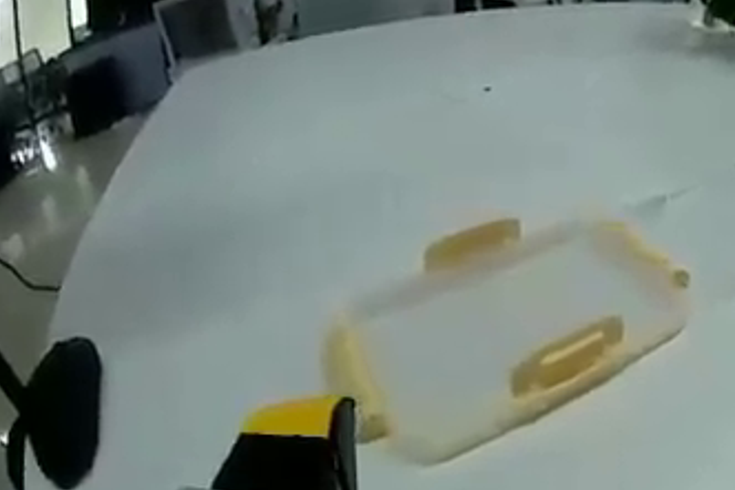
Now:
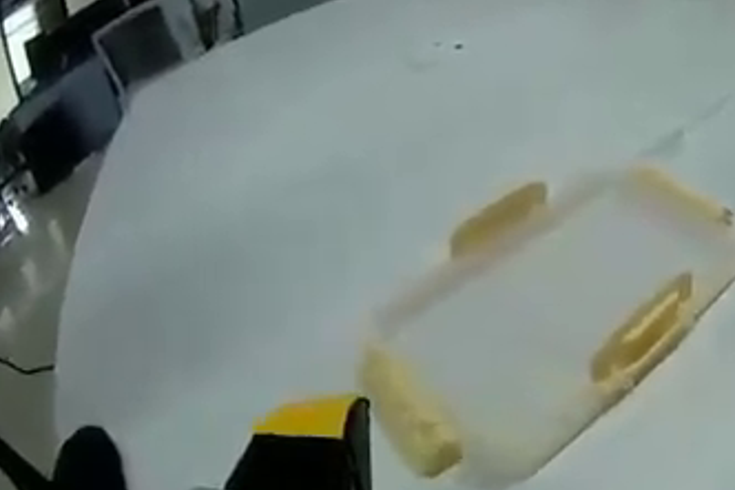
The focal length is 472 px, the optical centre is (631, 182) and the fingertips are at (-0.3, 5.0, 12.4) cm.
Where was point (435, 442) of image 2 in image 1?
[367, 415]
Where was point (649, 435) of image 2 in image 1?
[553, 453]
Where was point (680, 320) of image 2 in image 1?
[608, 359]
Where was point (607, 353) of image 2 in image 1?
[526, 372]
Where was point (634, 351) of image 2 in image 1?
[552, 376]
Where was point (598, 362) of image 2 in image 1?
[518, 378]
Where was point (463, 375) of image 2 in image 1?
[408, 368]
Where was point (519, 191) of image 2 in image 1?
[493, 223]
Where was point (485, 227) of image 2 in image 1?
[459, 249]
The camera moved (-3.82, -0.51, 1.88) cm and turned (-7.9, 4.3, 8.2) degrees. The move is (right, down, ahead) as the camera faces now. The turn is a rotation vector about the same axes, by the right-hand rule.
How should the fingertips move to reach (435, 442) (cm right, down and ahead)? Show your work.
Match in image 1: (367, 415)
Lens distortion: too large to triangulate
Depth by eye ≈ 15.4 cm
Right of the camera ≈ -7.7 cm
Down from the camera ≈ 10.3 cm
From the fingertips = (right, down, depth) - fingertips = (-7.7, 10.3, 15.4) - (-0.3, 5.0, 12.4) = (-7.4, 5.3, 3.0) cm
Is that point where the fingertips would close? no
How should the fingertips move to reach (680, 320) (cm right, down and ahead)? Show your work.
Match in image 1: (608, 359)
Lens distortion: small
Without the rotation = (608, 359) rotated by (7.9, -4.3, -8.2) degrees = (594, 293)
Disparity in x = 594 - 680 = -86 px
Pixels from centre = 594 - 631 = -37 px
Depth = (focal length · move right - pixels from centre · move ahead) / disparity = (472 · (-3.82) - (-37) · 1.88) / (-86) = (-1803.04 - (-69.56)) / (-86) = -1733.48 / (-86) = 20.2 cm
Right of the camera ≈ 2.2 cm
Down from the camera ≈ 6.1 cm
From the fingertips = (right, down, depth) - fingertips = (2.2, 6.1, 20.2) - (-0.3, 5.0, 12.4) = (2.5, 1.1, 7.8) cm
Is that point where the fingertips would close? no
